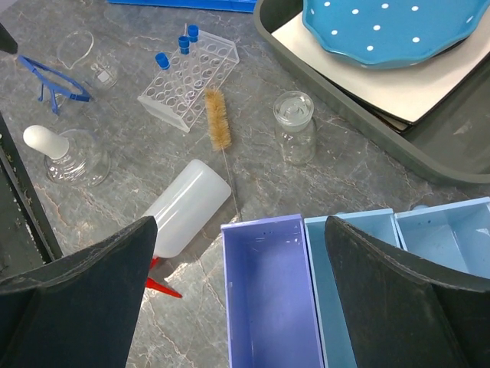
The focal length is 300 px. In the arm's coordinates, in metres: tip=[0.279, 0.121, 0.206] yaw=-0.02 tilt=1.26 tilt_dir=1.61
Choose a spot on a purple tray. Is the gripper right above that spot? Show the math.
Purple tray: at (271, 312)
Where the gripper would land: (273, 269)
Offset right in the image ≈ -0.003 m
Offset up in the image ≈ -0.042 m
Image right, in the arm's axes = (cos(yaw), sin(yaw)) = (cos(-0.02), sin(-0.02)) = (1.000, -0.020)
Image up, in the arm's axes = (-sin(yaw), cos(yaw)) = (0.020, 1.000)
Move = offset right × image right + offset up × image up = -0.003 × (1.000, -0.020) + (-0.042) × (0.020, 1.000) = (-0.004, -0.042) m
Goal = tip + move = (0.279, 0.121) + (-0.004, -0.042) = (0.275, 0.079) m
Length of the move = √((-0.004)² + (-0.042)²) = 0.042 m
Lined up (within 0.02 m)? 0.042 ≥ 0.02, so no
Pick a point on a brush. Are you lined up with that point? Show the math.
Brush: at (220, 136)
Where the gripper would land: (273, 269)
Offset right in the image ≈ -0.057 m
Offset up in the image ≈ 0.161 m
Image right, in the arm's axes = (cos(yaw), sin(yaw)) = (cos(-0.02), sin(-0.02)) = (1.000, -0.020)
Image up, in the arm's axes = (-sin(yaw), cos(yaw)) = (0.020, 1.000)
Move = offset right × image right + offset up × image up = -0.057 × (1.000, -0.020) + 0.161 × (0.020, 1.000) = (-0.054, 0.162) m
Goal = tip + move = (0.279, 0.121) + (-0.054, 0.162) = (0.225, 0.283) m
Length of the move = √((-0.054)² + 0.162²) = 0.171 m
Lined up (within 0.02 m)? 0.171 ≥ 0.02, so no
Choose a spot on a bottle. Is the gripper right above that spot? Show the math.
Bottle: at (293, 106)
Where the gripper would land: (273, 269)
Offset right in the image ≈ 0.034 m
Offset up in the image ≈ 0.140 m
Image right, in the arm's axes = (cos(yaw), sin(yaw)) = (cos(-0.02), sin(-0.02)) = (1.000, -0.020)
Image up, in the arm's axes = (-sin(yaw), cos(yaw)) = (0.020, 1.000)
Move = offset right × image right + offset up × image up = 0.034 × (1.000, -0.020) + 0.140 × (0.020, 1.000) = (0.037, 0.139) m
Goal = tip + move = (0.279, 0.121) + (0.037, 0.139) = (0.316, 0.260) m
Length of the move = √(0.037² + 0.139²) = 0.144 m
Lined up (within 0.02 m)? 0.144 ≥ 0.02, so no
